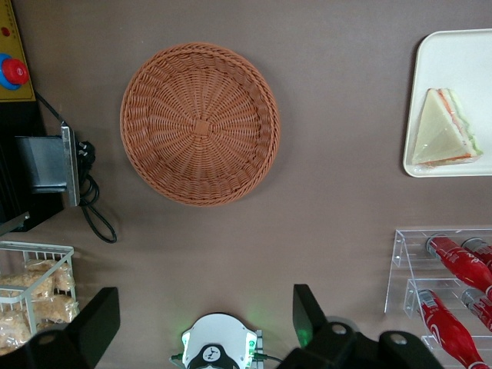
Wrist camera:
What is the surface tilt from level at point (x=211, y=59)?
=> 60°
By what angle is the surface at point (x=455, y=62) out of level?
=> 0°
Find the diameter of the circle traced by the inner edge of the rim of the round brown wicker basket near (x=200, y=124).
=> 10.8 inches
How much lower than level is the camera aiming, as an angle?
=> 72°
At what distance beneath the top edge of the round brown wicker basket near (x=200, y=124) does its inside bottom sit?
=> 1.9 inches
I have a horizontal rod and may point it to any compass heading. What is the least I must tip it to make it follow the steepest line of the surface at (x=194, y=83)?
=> 1°
